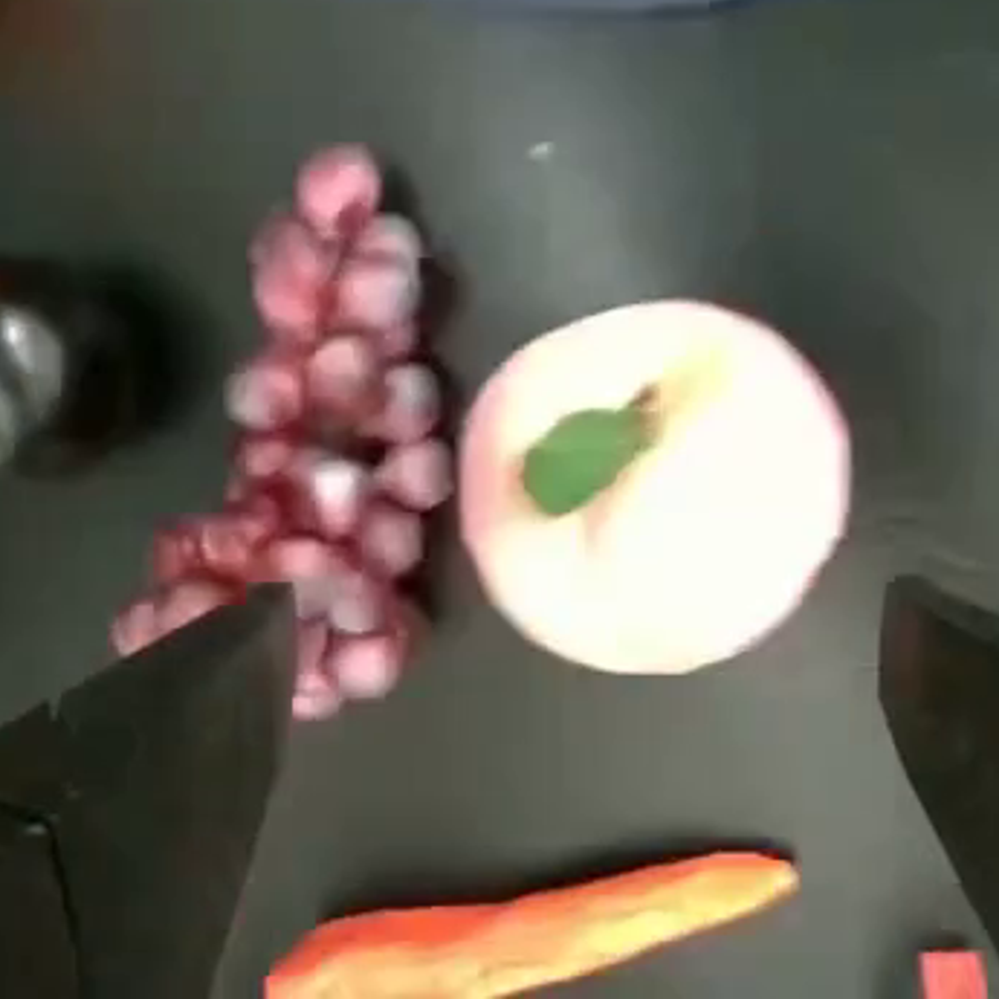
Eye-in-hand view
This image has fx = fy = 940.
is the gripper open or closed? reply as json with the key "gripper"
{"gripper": "open"}

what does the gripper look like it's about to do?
it looks like it's getting ready to pick up the pale round fruit.

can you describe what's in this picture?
a gripper's two dark jaws are over a dark surface with a bunch of reddish grapes, a pale round peach-like fruit with a green leaf, an orange carrot-like item, and a few things partly in view at the edges.

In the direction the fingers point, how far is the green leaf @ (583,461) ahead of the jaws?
0.051m forward.

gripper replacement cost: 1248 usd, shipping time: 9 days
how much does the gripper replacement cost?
1248 usd

